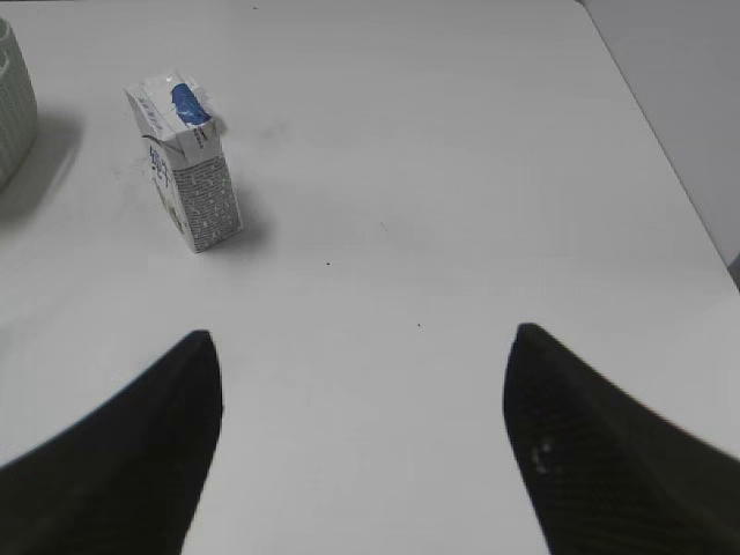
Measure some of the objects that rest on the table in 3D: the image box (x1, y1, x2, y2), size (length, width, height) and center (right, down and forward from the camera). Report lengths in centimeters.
1. white drink carton: [126, 71, 242, 252]; [12.9, 4.8, 10.1]; [-13.3, -9.7, 39.9] cm

